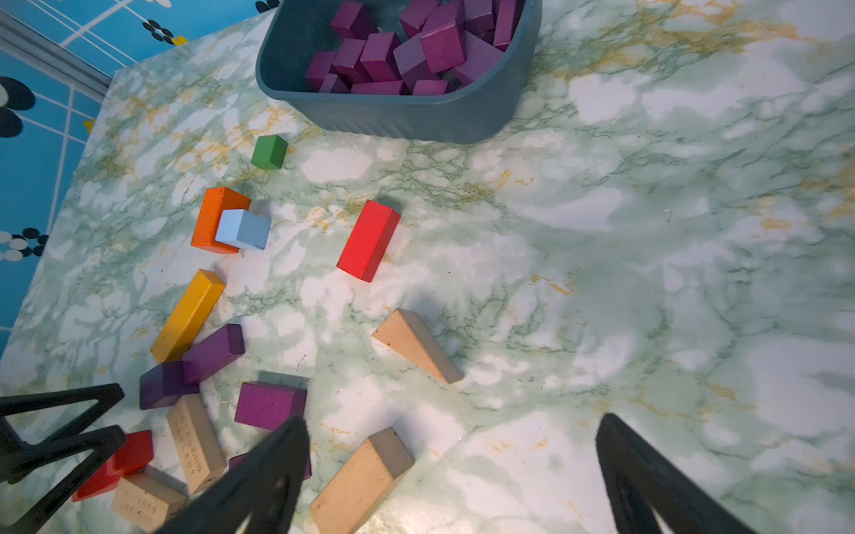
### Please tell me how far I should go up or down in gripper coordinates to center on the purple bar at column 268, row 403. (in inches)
down 4.4

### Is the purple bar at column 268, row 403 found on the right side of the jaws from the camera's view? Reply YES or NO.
NO.

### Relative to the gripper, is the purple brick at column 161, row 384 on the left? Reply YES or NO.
YES.

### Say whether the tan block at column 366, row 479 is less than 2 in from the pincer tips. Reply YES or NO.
NO.

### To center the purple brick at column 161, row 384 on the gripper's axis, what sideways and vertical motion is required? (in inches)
left 9.9, down 4.8

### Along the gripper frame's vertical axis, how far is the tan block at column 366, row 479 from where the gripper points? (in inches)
down 4.1

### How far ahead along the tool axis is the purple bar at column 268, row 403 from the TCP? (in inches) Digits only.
3.9

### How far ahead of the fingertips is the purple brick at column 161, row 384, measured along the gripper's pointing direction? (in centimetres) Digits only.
12.6

